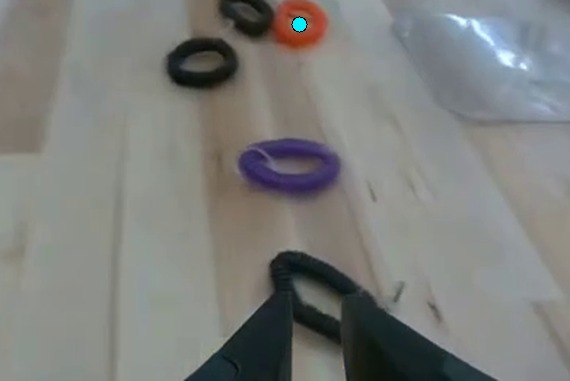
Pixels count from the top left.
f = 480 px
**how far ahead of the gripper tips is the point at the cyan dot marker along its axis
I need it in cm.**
Roughly 31.5cm ahead of the tips.

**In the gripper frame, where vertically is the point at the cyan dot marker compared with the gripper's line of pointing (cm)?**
7.7cm up relative to the gripper axis.

